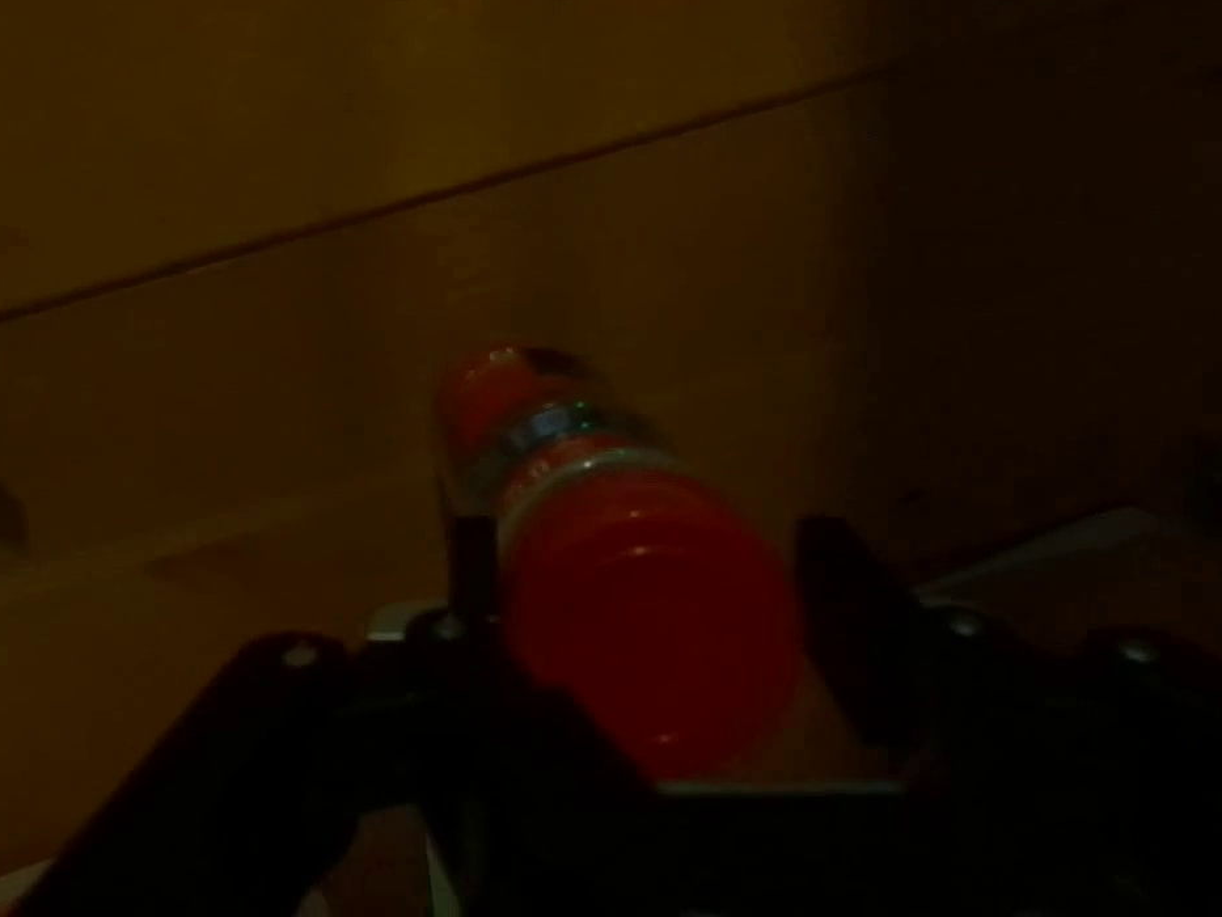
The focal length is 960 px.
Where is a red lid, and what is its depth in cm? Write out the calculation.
Pixel: (646, 587)
Edges: (534, 508), (778, 717)
Span in pixels = √((778 - 534)² + (717 - 508)²) = 321 px
True span ≈ 5.2 cm
Distance = focal length × true span / span in pixels = 960 × 5.2 / 321 = 15.6 cm
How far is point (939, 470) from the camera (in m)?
0.311
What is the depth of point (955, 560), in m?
0.323
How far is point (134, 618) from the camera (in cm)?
29.6
